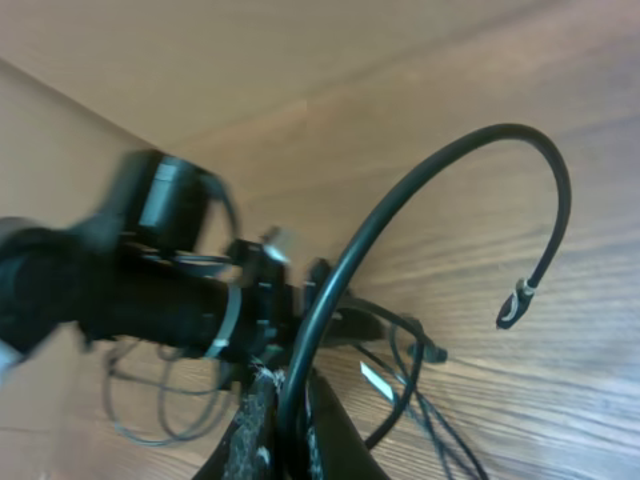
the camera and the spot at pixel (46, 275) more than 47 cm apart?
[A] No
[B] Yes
[A]
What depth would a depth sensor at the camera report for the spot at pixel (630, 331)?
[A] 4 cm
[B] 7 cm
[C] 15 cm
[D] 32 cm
[D]
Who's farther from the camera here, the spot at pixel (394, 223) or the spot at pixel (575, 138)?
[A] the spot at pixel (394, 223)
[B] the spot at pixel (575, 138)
[A]
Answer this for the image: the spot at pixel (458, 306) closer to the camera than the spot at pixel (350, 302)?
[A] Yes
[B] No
[B]
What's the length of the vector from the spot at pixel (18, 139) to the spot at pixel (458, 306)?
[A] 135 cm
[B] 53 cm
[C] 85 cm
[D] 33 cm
[C]
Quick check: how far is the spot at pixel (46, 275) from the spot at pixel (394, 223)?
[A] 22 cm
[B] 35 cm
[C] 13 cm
[B]
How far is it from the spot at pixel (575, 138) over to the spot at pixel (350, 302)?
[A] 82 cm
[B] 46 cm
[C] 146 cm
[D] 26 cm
[D]
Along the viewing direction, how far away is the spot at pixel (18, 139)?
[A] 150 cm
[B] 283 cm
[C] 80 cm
[C]
